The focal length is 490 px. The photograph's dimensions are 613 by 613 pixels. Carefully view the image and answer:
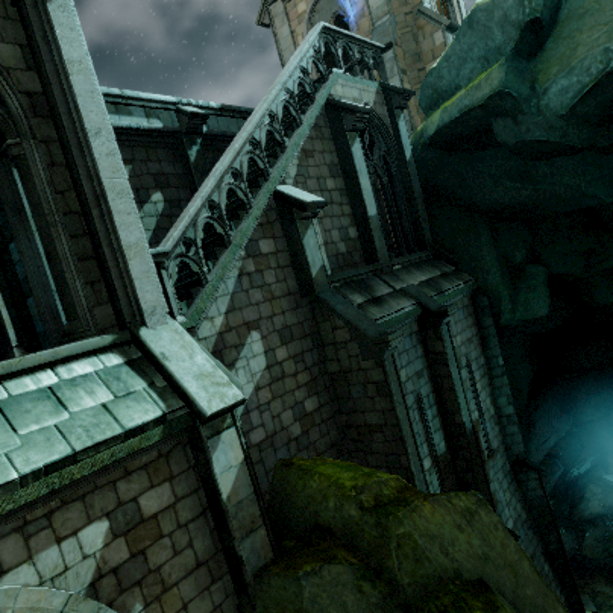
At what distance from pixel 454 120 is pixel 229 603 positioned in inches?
485

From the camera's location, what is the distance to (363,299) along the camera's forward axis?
11855 mm

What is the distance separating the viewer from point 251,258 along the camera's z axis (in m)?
10.4

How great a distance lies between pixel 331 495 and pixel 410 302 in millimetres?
6928

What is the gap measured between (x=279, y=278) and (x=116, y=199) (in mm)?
4684

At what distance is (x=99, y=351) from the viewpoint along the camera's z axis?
20.8 ft

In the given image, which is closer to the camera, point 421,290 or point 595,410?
point 421,290

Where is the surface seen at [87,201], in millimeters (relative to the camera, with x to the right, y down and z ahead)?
(-3116, -1475, 6748)

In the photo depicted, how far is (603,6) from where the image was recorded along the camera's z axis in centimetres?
1084

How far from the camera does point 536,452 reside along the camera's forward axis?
20.9m

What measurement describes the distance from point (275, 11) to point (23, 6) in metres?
18.0

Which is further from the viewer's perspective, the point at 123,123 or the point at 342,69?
the point at 342,69

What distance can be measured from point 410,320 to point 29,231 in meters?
9.04

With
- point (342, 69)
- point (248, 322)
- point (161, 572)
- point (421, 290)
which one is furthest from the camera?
point (342, 69)

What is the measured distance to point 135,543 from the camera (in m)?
5.53

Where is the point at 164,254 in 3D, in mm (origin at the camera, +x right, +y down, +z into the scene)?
(-2510, -894, 8418)

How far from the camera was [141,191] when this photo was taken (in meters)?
11.6

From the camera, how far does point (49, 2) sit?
677 centimetres

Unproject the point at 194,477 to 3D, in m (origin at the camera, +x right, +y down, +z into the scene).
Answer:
(-1.57, 2.40, 6.43)

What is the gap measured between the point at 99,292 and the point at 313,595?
510cm

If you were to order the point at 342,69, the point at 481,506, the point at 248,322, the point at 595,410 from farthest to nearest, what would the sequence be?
1. the point at 595,410
2. the point at 342,69
3. the point at 248,322
4. the point at 481,506

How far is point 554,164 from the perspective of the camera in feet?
42.1

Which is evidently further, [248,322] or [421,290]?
[421,290]
